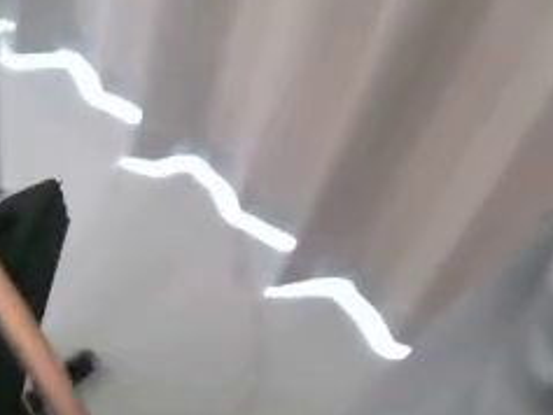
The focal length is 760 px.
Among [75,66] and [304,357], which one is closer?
[304,357]

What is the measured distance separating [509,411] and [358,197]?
35.29 inches

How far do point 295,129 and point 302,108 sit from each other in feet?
0.180

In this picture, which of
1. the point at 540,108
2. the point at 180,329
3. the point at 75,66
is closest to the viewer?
the point at 540,108

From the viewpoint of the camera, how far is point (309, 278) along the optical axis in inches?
59.07

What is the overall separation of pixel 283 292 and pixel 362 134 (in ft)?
1.373

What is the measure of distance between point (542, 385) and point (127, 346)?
3.391ft

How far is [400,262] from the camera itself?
1.383 m

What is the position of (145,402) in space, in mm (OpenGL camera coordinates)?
(-220, -333, -1286)

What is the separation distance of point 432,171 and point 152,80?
56.3 centimetres

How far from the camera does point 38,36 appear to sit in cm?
168.1

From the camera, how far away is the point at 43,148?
62.32 inches

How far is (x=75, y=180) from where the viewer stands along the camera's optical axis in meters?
1.535

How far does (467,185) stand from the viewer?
1182 millimetres

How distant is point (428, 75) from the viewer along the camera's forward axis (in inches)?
43.89

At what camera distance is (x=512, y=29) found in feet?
3.308

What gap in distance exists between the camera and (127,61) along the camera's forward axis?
160.1 centimetres

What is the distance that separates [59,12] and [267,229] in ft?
2.139

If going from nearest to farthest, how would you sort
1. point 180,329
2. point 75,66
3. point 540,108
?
1. point 540,108
2. point 180,329
3. point 75,66

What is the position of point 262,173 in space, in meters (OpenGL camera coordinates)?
(-0.024, 0.066, -1.498)

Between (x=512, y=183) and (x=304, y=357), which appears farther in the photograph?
(x=304, y=357)

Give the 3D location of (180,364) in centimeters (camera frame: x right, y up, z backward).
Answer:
(-16.7, -28.1, -134.6)
